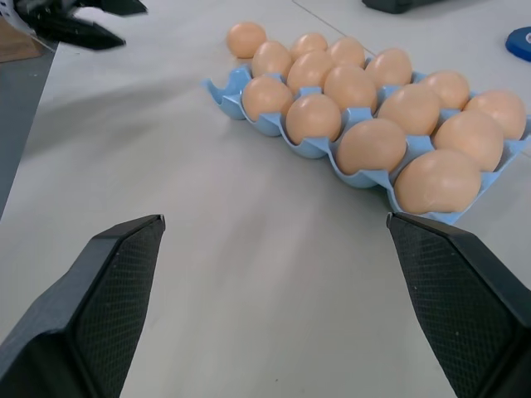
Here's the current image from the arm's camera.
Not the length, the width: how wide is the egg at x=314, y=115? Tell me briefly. Just about 3.9 cm.
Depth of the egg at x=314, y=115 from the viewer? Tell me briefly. Looks like 22.8 cm.
